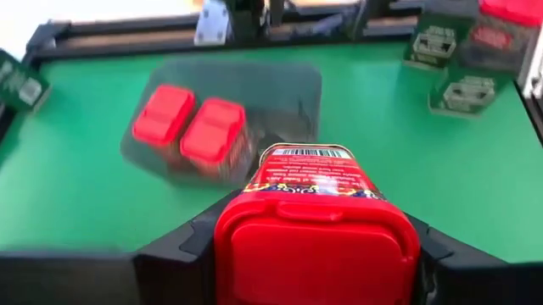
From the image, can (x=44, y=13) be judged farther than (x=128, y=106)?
Yes

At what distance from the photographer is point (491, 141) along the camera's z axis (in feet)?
1.036

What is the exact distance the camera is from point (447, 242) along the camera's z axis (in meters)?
0.063

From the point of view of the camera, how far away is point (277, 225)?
6.2cm

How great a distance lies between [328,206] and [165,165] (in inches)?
10.08

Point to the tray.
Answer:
[288,88]

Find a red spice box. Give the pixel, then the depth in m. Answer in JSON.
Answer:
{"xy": [316, 222], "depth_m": 0.062}

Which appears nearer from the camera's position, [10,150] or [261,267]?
[261,267]

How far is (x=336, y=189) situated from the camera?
0.072 metres

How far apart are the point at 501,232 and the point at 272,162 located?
11.74 inches

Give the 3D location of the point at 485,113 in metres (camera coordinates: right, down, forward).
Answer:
(0.259, -0.052, 0.332)

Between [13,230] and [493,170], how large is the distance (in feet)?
1.867

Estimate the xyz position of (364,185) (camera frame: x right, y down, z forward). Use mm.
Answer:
(25, 8, 76)

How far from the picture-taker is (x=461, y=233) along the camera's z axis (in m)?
0.277

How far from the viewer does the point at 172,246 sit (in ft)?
0.206

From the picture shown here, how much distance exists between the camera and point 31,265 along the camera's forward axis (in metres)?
0.036

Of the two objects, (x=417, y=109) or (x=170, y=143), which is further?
(x=417, y=109)

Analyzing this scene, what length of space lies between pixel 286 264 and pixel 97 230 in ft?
1.119

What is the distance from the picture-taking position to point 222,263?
6.6 cm
